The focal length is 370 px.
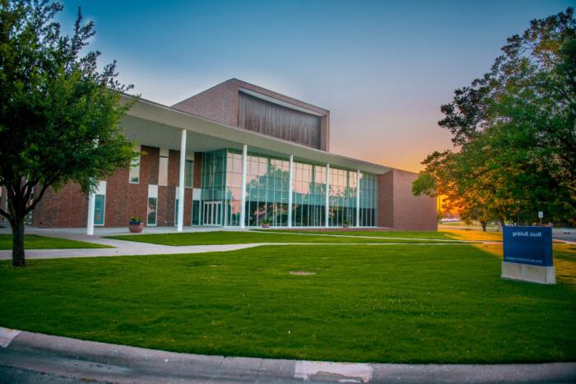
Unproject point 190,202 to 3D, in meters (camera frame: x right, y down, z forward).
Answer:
(-10.78, 1.18, 41.12)

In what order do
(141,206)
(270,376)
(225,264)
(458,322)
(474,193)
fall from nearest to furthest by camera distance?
(270,376), (458,322), (225,264), (474,193), (141,206)

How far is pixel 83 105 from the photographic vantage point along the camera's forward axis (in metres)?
10.6

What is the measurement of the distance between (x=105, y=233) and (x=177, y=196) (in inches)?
521

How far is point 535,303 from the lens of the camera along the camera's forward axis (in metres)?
7.79

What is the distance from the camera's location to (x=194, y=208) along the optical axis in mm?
41562

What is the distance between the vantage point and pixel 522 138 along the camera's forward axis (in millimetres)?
15555

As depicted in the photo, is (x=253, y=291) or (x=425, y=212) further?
(x=425, y=212)

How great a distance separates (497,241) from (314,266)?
26.9 meters

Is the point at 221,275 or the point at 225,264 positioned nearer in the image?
the point at 221,275

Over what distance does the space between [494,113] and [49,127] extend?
25145 mm

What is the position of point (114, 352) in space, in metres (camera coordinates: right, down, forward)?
(-2.31, 2.14, 4.95)

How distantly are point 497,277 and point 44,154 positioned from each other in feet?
44.1

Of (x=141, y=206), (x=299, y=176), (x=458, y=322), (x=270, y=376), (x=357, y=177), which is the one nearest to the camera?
(x=270, y=376)

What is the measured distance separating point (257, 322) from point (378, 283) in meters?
4.65

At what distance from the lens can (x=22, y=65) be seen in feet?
34.7

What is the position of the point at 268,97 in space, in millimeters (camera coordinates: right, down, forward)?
(-2421, -11849, 46562)

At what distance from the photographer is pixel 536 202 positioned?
17953mm

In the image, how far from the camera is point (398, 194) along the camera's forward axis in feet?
188

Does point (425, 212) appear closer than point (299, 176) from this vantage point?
No

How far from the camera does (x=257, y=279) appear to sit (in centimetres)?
1000

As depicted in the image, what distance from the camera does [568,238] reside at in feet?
152

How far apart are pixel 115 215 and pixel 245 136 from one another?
14.6 m
